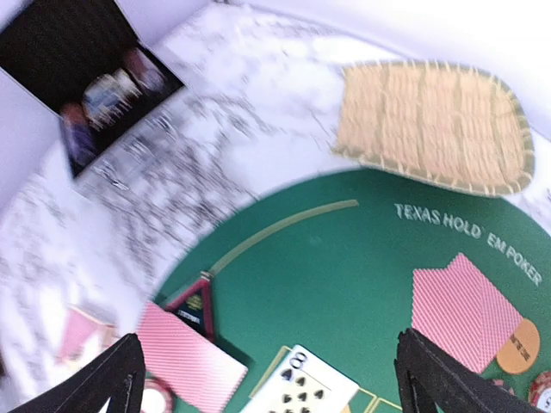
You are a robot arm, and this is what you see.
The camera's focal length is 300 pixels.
What's the along-axis gap between the gripper tips and the card located at column 305, row 385? Report lengths in centimetres. Reply in plain English.
Answer:
Roughly 6.5 cm.
As the gripper's camera sees it, which way, up or down, to aim at the card located at column 305, row 385? Reply in plain English.
Answer:
Camera frame says down.
how far left-right is the card located at column 305, row 385 relative to the hand
Report lengths in centimetres. Reply in plain English.
Answer:
Estimate: 3.0 cm to the right.
